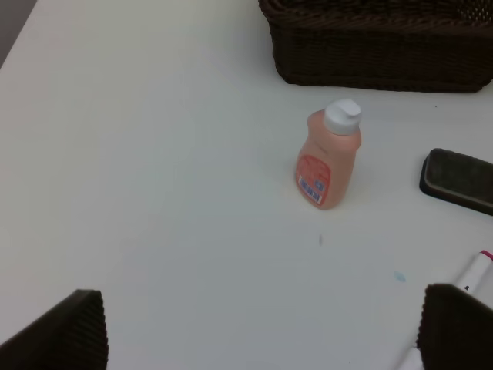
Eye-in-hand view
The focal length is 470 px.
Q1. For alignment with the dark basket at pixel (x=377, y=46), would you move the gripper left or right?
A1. right

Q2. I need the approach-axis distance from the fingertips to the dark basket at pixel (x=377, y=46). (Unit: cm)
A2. 36.9 cm

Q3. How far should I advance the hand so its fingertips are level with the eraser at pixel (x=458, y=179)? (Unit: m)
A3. 0.301 m

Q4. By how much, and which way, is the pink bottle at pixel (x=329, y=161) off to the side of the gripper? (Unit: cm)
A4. 6.0 cm right

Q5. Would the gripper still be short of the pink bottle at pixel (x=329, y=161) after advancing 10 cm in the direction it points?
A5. yes

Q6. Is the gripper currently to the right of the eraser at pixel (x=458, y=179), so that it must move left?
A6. no

